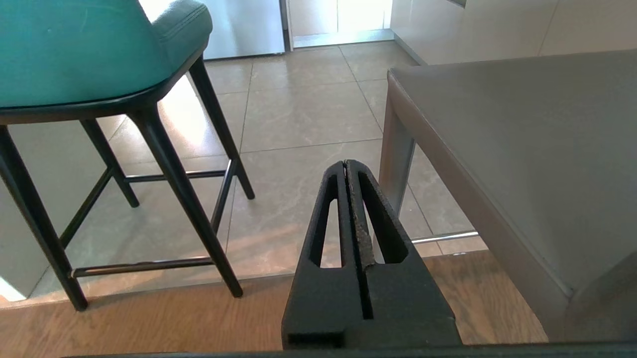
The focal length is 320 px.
real distance the point at [195, 30] to the grey stool seen at [522, 149]	0.615 m
the point at [164, 339]-the grey stool seen at [522, 149] closer to camera	the grey stool seen at [522, 149]
the point at [446, 118] distance from viewpoint	0.337 m
